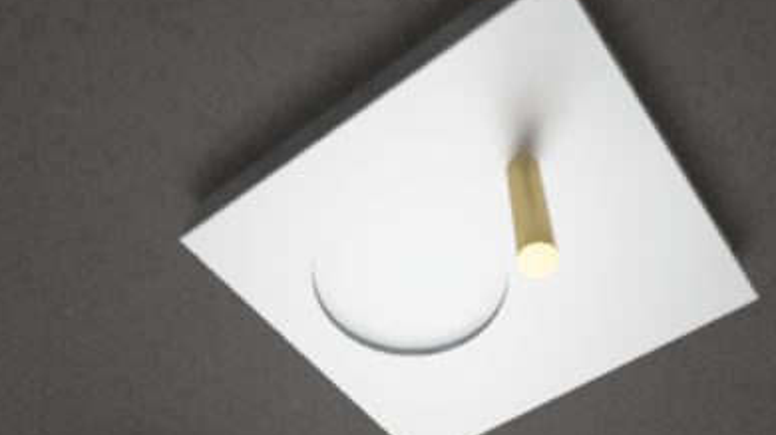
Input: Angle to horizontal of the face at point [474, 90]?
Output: 0°
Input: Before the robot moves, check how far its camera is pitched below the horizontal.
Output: 59°
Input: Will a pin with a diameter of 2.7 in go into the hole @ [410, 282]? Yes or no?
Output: no
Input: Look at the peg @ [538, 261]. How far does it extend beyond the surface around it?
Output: 1.3 in
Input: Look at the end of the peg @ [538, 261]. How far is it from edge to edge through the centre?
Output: 0.3 in
